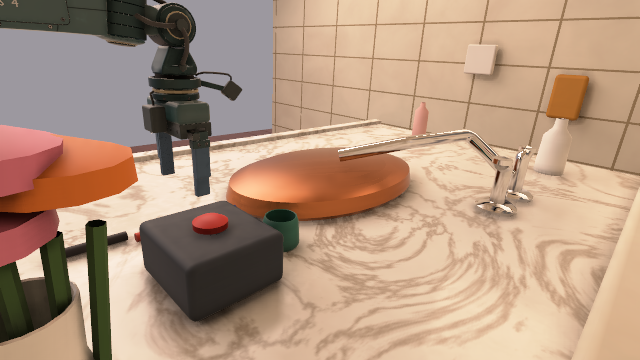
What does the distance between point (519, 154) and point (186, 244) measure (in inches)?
34.65

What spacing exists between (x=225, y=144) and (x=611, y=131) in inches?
75.16

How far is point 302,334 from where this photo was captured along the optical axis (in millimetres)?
467

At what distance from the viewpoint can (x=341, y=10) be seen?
2.823 meters

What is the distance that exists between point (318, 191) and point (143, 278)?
39.4 cm

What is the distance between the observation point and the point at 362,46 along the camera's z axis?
275.2cm

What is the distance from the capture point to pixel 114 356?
16.49 inches

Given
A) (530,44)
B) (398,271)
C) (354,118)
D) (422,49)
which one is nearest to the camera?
(398,271)

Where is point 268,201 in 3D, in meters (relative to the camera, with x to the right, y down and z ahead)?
(-0.113, 0.047, 0.771)

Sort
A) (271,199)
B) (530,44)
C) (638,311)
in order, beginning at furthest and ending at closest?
(530,44)
(271,199)
(638,311)

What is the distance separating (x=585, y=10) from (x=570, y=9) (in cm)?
6.7

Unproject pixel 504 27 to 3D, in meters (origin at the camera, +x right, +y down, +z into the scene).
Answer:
(1.072, -0.886, 2.035)

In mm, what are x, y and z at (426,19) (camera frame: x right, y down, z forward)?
(714, -1076, 2349)

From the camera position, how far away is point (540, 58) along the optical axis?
1.942m

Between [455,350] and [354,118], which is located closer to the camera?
[455,350]

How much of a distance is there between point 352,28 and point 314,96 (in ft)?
2.285

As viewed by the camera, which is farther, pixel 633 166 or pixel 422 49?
pixel 422 49

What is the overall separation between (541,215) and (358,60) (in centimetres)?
220.2

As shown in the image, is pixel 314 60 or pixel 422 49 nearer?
pixel 422 49

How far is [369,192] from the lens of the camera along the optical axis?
0.847 meters

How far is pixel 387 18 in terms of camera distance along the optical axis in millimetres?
2550

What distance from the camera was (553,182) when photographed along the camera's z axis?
1146mm

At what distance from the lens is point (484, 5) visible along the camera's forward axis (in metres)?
2.085
